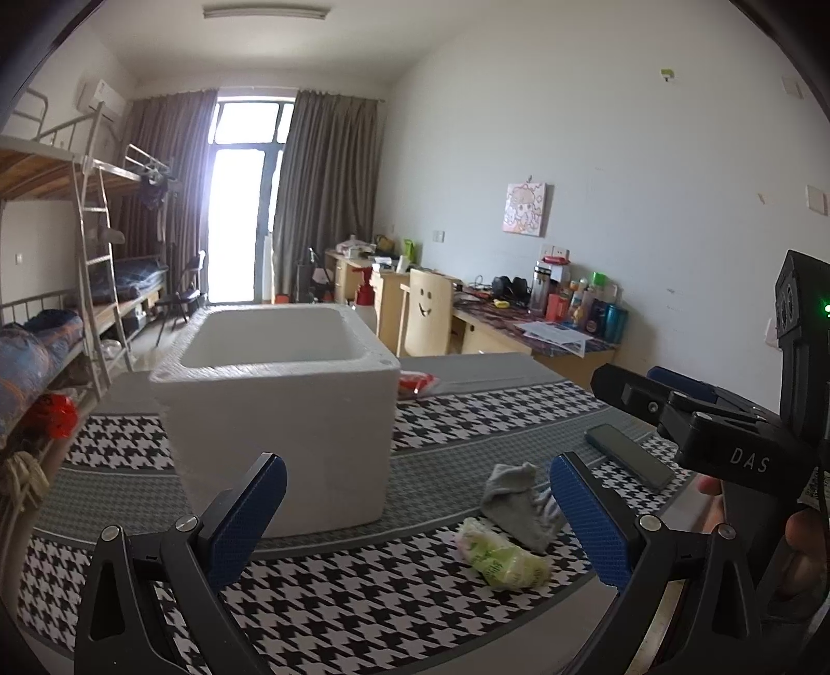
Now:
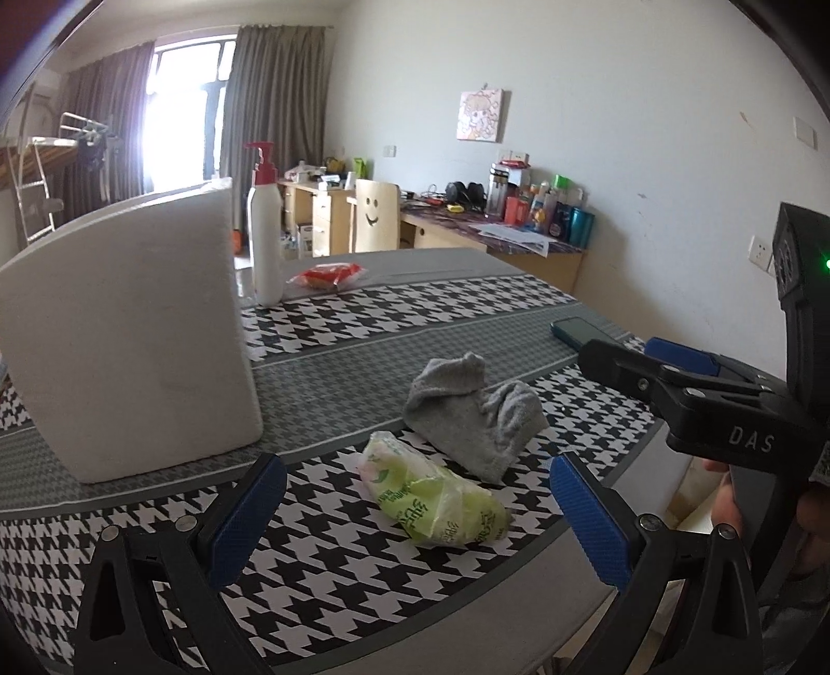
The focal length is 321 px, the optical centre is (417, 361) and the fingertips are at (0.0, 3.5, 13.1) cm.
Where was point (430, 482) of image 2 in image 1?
[505, 549]
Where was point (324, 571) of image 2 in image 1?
[434, 605]
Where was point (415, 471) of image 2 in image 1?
[494, 543]
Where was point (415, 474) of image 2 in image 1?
[494, 545]
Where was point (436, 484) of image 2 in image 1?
[509, 551]
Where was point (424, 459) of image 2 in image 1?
[498, 535]
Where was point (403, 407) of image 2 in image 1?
[480, 500]
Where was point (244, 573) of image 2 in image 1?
[376, 608]
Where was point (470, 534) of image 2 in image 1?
[527, 581]
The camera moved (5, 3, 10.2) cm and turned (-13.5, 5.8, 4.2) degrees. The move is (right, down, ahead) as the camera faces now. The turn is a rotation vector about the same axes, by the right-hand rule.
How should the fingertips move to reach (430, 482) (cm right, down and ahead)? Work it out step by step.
Same point in image 1: (505, 549)
Lens distortion: too large to triangulate
Estimated depth ≈ 16.0 cm
Right of the camera ≈ 0.7 cm
Down from the camera ≈ 6.3 cm
Offset = (right, down, depth) - fingertips = (0.7, 6.3, 16.0) - (0.0, 3.5, 13.1) = (0.7, 2.8, 2.9) cm
Between the fingers? no
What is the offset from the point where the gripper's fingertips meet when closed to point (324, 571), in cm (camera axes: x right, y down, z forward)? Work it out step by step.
Same point in image 1: (434, 605)
Lens distortion: too large to triangulate
Estimated depth ≈ 13.3 cm
Right of the camera ≈ -4.7 cm
Down from the camera ≈ 10.7 cm
Offset = (right, down, depth) - fingertips = (-4.7, 10.7, 13.3) - (0.0, 3.5, 13.1) = (-4.7, 7.2, 0.2) cm
Between the fingers? no
